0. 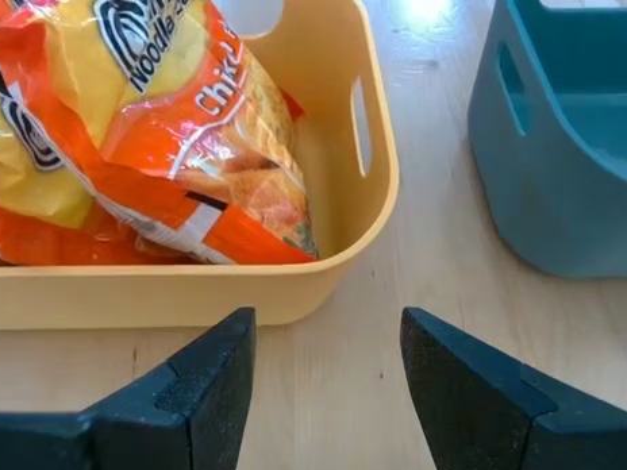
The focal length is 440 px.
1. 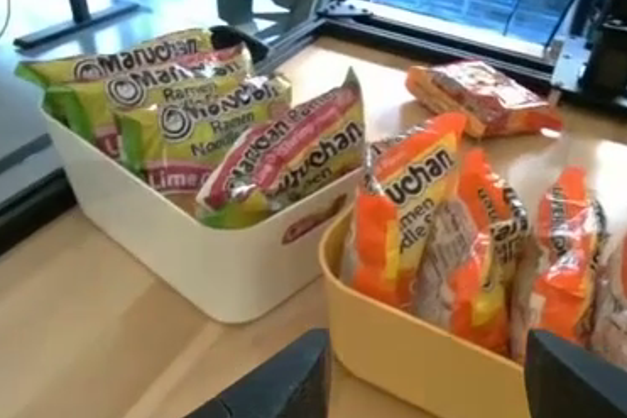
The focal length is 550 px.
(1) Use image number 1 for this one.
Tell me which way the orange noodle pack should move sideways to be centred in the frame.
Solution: Left
